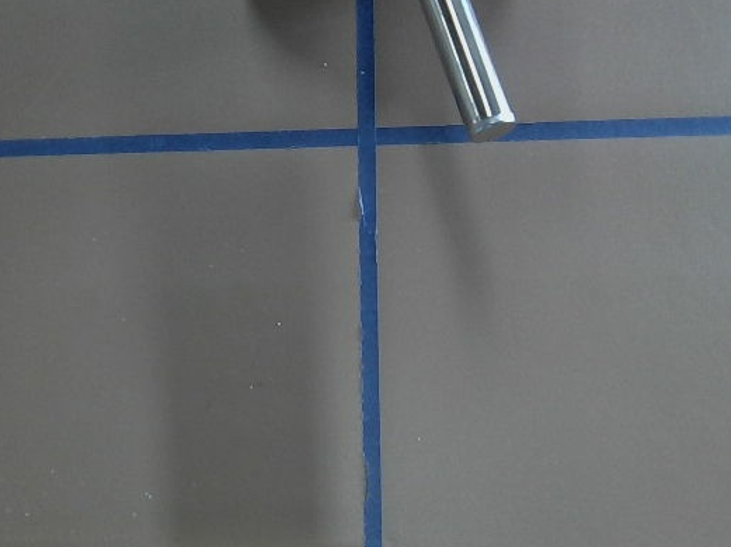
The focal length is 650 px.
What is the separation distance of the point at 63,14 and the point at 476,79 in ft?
0.87

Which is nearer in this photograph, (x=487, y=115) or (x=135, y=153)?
(x=487, y=115)

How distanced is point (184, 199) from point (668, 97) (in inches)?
11.08

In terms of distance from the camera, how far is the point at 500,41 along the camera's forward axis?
0.36 meters

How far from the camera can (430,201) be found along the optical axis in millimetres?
369

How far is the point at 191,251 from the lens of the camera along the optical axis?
377 millimetres

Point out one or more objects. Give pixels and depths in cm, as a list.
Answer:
- metal scoop (452, 23): 25.7 cm

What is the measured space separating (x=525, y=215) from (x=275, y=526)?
23.0 cm

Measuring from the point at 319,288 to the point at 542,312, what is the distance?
0.13 m

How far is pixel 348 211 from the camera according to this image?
0.37m

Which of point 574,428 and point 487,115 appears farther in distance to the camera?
point 574,428

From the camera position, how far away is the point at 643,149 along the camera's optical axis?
14.26 inches

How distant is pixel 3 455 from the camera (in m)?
0.39

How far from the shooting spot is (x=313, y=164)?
372 mm

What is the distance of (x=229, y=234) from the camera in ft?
1.23

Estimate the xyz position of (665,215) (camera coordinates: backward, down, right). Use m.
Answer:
(-0.363, -0.033, 0.168)

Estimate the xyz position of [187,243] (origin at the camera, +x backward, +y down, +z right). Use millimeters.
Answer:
(-377, -18, -104)
